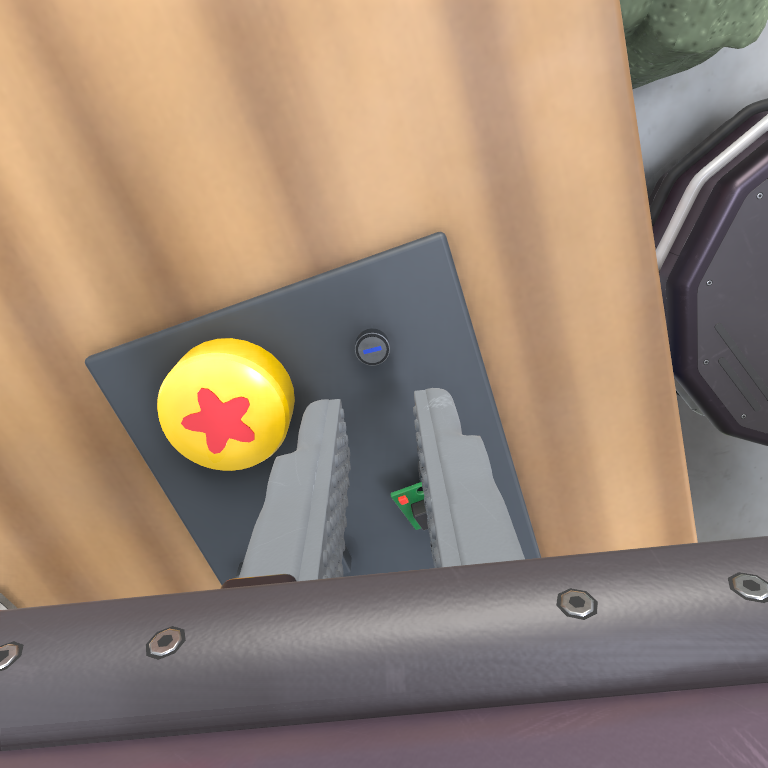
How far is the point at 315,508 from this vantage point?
11.2 cm

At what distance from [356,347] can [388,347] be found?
0.011 m

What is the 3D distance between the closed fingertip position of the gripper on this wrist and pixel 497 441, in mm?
61

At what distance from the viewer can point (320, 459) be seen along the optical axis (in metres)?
0.130

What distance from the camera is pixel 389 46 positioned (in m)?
0.158

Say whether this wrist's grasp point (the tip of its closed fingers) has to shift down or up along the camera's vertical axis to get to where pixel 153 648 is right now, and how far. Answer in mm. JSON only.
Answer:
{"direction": "down", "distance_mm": 20}

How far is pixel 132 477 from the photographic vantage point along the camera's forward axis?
215 millimetres

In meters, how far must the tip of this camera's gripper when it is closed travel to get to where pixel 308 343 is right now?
0.043

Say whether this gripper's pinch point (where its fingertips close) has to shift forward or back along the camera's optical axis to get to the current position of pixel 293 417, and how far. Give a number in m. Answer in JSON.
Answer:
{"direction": "forward", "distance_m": 0.036}

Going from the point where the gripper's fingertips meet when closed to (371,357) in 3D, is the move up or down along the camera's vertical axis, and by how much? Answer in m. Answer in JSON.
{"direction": "up", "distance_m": 0.021}

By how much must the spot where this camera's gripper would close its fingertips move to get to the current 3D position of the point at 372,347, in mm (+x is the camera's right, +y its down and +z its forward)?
(-3, -24, 20)

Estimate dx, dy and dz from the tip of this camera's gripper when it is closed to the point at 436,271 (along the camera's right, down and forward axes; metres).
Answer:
(0.018, -0.048, 0.016)

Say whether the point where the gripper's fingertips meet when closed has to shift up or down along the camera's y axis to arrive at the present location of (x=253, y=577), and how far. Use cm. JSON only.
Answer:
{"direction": "down", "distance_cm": 2.0}

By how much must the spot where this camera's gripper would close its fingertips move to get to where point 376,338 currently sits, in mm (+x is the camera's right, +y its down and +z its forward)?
(-2, -27, 19)

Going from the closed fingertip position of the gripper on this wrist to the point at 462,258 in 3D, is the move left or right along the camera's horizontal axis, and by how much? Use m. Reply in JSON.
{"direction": "right", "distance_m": 0.027}

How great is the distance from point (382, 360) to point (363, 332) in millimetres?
11

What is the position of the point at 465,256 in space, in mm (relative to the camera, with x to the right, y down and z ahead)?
(27, -42, 182)

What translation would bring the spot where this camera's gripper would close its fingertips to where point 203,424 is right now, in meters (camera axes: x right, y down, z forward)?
(-0.057, 0.001, 0.015)

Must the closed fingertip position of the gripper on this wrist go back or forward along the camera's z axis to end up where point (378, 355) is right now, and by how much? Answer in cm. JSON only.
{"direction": "forward", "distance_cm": 2.1}

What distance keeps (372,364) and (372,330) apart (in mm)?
11
